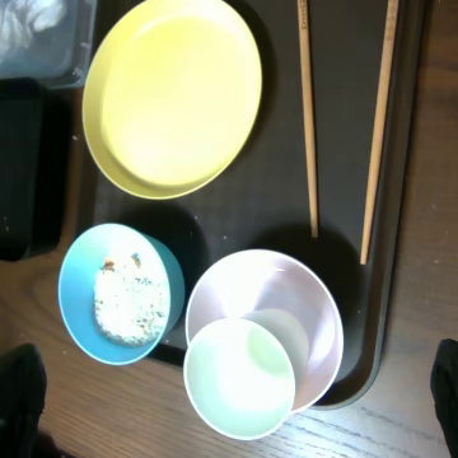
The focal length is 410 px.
What lateral and vertical jog brings the TCP onto the line toward the yellow plate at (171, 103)? In cm, please. Reply in plain English.
Adjust 5.7 cm left and 1.6 cm up.
Are my fingertips within 10 cm of the light-blue bowl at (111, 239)?
No.
how far the black tray at (243, 214) from gripper fingers
In cm, please. Reply in plain English.
I'd put it at 26.2 cm.
If we only count the gripper's forward direction, how far is the yellow plate from the fingertips? In cm, please. Reply in plain English.
Looks like 32.3 cm.
